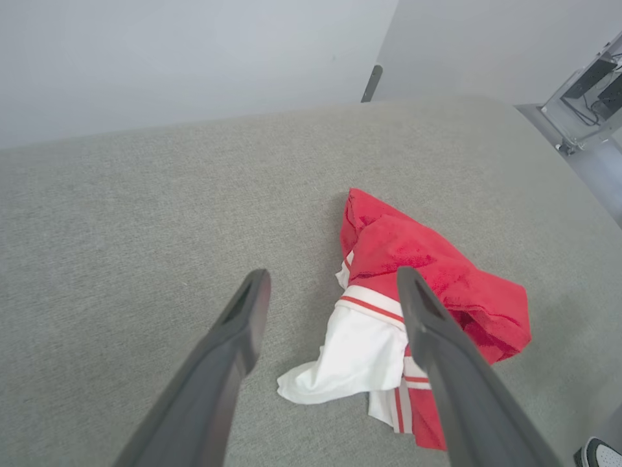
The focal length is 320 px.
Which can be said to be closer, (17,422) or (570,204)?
(17,422)

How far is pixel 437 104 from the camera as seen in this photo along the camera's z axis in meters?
0.521

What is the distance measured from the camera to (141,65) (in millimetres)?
453

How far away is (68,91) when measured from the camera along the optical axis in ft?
1.453

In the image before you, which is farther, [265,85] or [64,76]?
[265,85]

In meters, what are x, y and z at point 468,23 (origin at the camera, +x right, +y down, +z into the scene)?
(0.374, -0.504, 0.708)

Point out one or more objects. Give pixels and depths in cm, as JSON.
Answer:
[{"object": "garment", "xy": [391, 239], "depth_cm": 25.3}]

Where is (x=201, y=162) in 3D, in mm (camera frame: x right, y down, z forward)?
(-118, -76, 349)

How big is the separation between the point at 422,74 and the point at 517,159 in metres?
0.438

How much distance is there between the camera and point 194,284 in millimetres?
277

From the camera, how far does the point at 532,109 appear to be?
125.1cm

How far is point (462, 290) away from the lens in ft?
0.719

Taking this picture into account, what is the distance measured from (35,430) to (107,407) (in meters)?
0.043

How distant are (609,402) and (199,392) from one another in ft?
1.521

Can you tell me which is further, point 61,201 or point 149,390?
point 61,201

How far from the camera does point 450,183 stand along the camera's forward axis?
1.373 feet

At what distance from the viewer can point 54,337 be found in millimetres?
239

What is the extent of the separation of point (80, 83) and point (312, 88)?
381 millimetres
